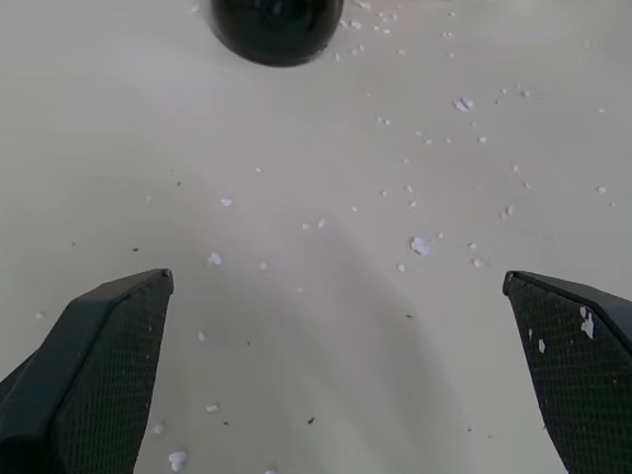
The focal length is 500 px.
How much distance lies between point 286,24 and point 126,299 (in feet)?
0.508

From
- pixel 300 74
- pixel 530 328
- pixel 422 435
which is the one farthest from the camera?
pixel 300 74

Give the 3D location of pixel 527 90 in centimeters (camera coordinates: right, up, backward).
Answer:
(10.7, 7.5, -26.1)

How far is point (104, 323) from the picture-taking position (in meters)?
0.070

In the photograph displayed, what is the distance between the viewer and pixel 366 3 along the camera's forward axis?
10.55 inches

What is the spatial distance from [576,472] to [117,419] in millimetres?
71

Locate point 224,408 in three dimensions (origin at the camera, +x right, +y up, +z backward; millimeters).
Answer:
(-26, -48, -138)

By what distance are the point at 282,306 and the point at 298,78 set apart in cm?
11.4

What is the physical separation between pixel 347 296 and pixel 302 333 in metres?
0.021

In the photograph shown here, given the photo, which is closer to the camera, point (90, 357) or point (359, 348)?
point (90, 357)

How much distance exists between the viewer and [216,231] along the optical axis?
0.169 m

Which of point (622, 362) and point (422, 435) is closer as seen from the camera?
point (622, 362)

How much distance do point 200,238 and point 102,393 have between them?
0.101 meters

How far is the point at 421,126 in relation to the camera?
22.7cm

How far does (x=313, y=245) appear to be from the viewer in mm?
176

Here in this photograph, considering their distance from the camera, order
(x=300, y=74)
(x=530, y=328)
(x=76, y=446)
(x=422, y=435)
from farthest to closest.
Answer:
(x=300, y=74), (x=422, y=435), (x=530, y=328), (x=76, y=446)

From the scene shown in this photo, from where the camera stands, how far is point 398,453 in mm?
143

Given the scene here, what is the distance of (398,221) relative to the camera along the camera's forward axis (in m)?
0.191

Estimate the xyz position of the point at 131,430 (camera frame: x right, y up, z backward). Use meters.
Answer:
(-0.029, -0.031, -0.077)

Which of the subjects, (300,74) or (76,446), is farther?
(300,74)

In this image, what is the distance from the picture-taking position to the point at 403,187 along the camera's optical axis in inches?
7.96

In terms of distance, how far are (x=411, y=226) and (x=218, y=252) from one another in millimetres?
73

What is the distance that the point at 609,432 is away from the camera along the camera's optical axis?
0.071 meters
